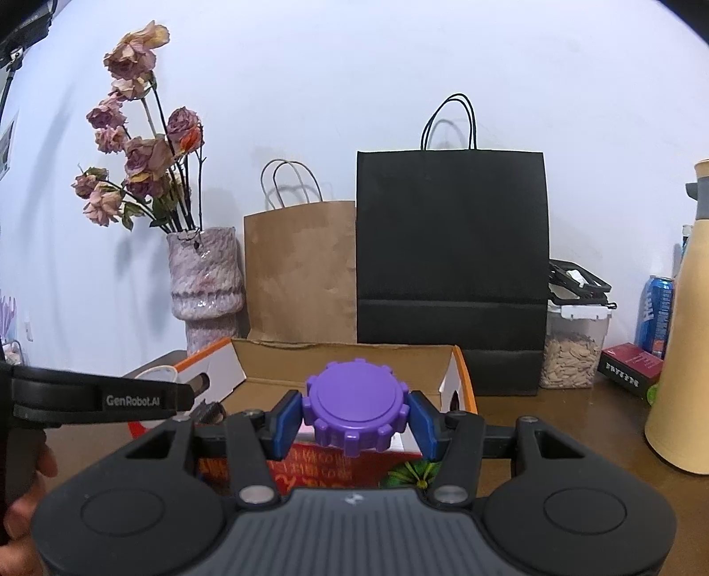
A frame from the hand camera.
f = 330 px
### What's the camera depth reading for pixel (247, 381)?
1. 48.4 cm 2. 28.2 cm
1

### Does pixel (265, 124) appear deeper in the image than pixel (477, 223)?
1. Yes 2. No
1

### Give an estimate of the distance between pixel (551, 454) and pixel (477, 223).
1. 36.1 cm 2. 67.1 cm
1

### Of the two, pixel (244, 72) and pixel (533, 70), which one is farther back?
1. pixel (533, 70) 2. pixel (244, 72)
2

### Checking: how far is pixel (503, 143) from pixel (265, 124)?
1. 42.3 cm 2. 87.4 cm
1

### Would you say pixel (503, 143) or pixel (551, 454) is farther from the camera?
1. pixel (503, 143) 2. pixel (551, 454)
1

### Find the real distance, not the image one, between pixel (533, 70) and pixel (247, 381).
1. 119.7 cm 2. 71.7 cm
2

